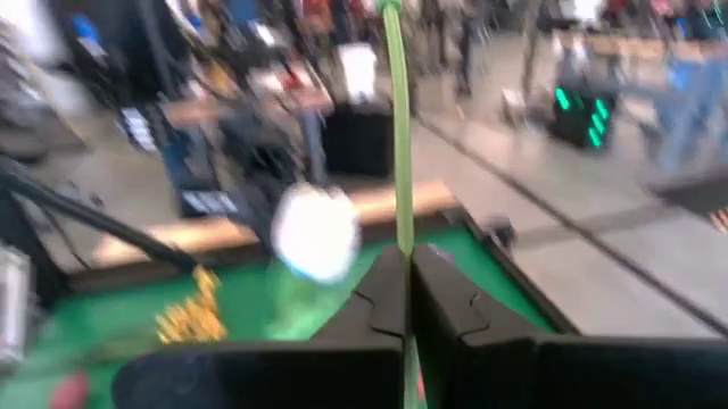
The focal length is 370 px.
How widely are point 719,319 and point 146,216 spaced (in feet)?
10.253

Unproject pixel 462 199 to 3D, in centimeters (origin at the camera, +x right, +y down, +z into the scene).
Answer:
(69.6, -2.1, 255.2)

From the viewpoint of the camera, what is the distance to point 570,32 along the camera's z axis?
3.420 m

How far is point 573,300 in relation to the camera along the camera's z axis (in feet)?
5.400

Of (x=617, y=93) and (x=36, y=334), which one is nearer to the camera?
(x=36, y=334)

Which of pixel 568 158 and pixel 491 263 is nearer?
pixel 491 263

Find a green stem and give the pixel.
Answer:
[397, 125]

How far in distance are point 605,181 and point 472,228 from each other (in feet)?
8.173

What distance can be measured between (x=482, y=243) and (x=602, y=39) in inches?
129.35

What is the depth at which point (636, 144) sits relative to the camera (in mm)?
3168

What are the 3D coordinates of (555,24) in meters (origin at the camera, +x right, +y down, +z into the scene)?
(1.827, -1.677, 3.444)

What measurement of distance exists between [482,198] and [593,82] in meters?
1.608

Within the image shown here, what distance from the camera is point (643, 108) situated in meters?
2.932

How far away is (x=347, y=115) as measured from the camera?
2.647m

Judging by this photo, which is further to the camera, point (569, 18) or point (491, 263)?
point (569, 18)

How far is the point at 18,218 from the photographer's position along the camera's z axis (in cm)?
54.1

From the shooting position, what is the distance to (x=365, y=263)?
654 mm

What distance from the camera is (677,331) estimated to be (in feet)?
4.789
